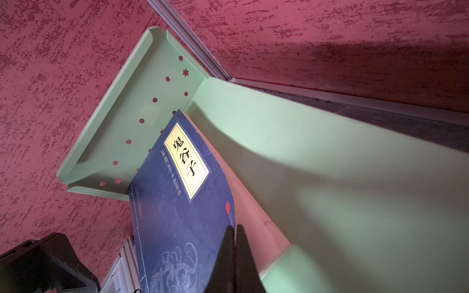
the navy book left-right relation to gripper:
left
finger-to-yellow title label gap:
8 cm
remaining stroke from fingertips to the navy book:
6 cm
